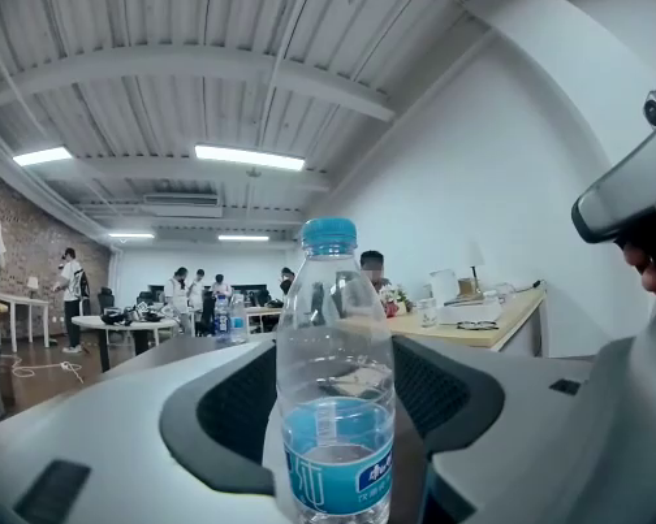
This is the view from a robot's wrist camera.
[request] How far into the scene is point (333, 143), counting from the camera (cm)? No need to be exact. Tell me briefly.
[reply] The estimated depth of point (333, 143) from the camera is 267 centimetres.
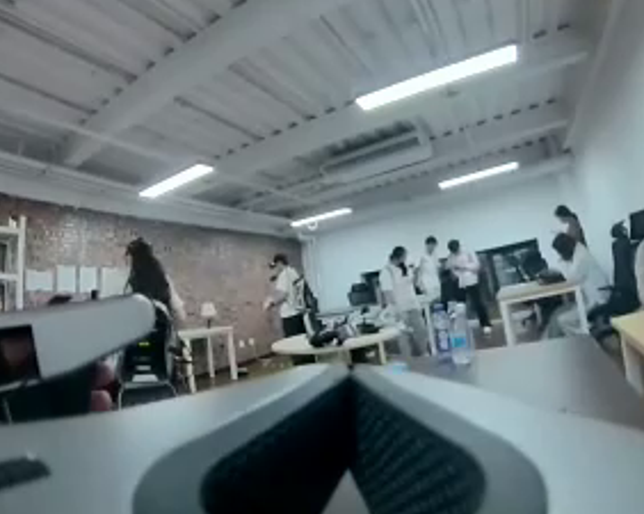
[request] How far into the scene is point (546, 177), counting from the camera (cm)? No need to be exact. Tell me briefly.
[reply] The estimated depth of point (546, 177) from the camera is 427 centimetres.
